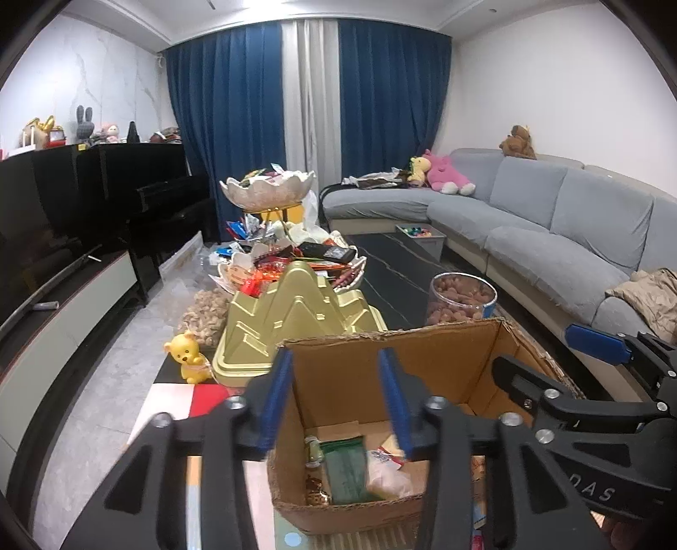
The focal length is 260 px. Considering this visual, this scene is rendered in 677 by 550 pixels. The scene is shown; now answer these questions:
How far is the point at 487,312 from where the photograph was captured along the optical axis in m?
0.292

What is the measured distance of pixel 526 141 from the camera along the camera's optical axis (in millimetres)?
1426

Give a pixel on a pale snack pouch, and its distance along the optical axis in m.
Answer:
(387, 476), 0.220 m

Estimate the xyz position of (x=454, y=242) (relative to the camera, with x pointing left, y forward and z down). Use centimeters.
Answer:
(-75.3, 151.7, -29.0)

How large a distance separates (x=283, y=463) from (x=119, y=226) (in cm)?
176.0

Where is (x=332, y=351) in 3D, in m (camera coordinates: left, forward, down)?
(0.003, 0.232, 0.058)

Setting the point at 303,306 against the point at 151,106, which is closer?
the point at 303,306

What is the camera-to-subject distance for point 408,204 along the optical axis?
69.79 inches

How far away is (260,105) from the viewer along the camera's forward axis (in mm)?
1943

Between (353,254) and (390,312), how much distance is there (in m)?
0.149

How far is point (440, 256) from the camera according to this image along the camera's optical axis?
1.769 metres

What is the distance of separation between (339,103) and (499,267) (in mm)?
2129

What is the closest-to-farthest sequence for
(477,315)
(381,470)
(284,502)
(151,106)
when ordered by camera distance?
(284,502)
(381,470)
(477,315)
(151,106)

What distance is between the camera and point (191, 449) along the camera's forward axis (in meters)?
0.063

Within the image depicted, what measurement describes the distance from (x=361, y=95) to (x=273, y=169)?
88.32 inches

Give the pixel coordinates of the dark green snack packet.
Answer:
(345, 470)

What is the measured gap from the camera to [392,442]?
0.259 meters

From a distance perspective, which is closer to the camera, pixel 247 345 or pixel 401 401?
pixel 401 401

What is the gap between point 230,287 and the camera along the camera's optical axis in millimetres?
421
